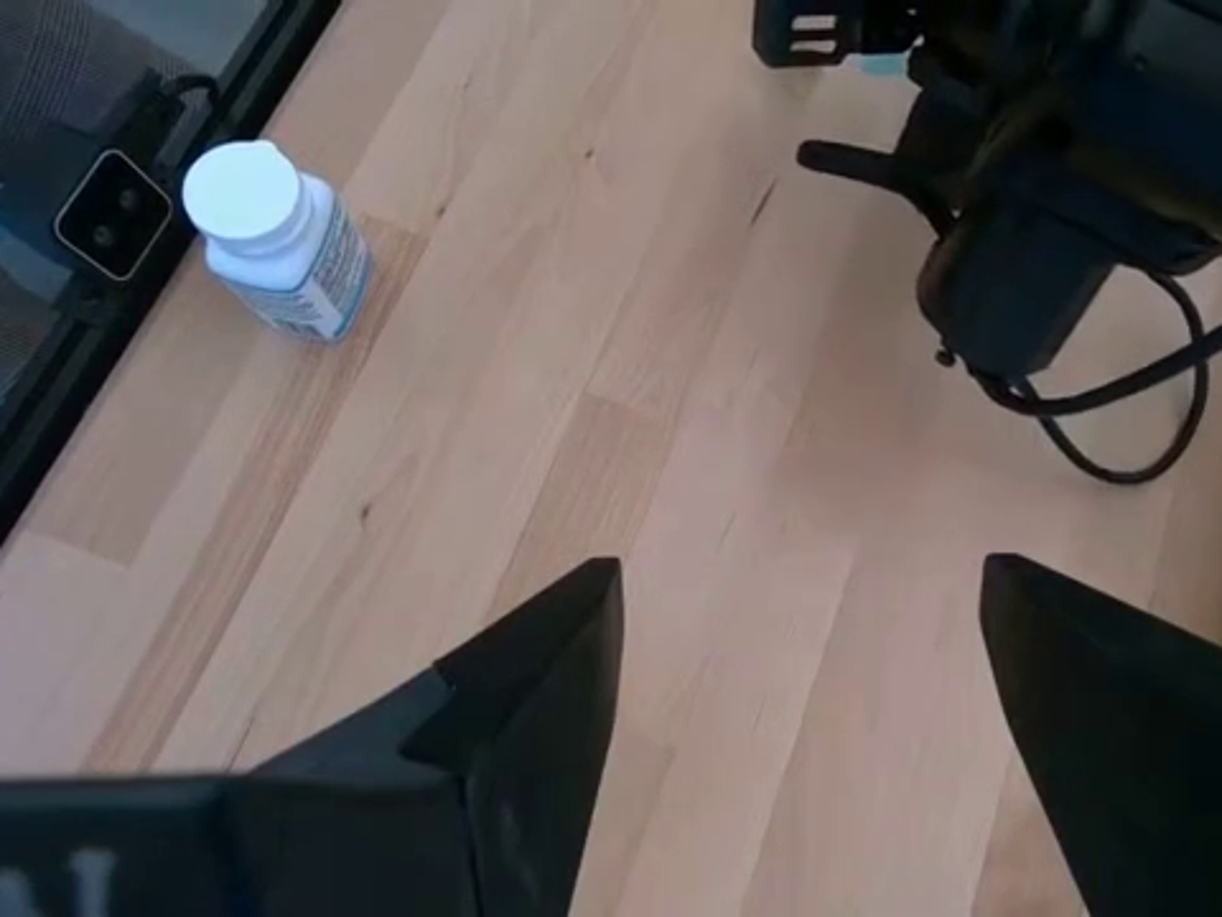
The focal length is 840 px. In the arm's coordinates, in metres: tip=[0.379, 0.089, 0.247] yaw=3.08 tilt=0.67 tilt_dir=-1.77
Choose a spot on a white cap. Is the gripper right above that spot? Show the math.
White cap: pixel (240, 189)
Where the gripper would land: (693, 679)
Offset right in the picture ≈ -0.172 m
Offset up in the picture ≈ 0.164 m
Picture right, in the arm's axes = (cos(yaw), sin(yaw)) = (cos(3.08), sin(3.08)) = (-0.998, 0.062)
Picture up, in the arm's axes = (-sin(yaw), cos(yaw)) = (-0.062, -0.998)
Move = offset right · picture right + offset up · picture up = -0.172 · (-0.998, 0.062) + 0.164 · (-0.062, -0.998) = (0.161, -0.174) m
Goal = tip + move = (0.379, 0.089) + (0.161, -0.174) = (0.540, -0.085) m
Distance to move = √(0.161² + (-0.174)²) = 0.237 m
Lined up (within 0.02 m)? 0.237 ≥ 0.02, so no
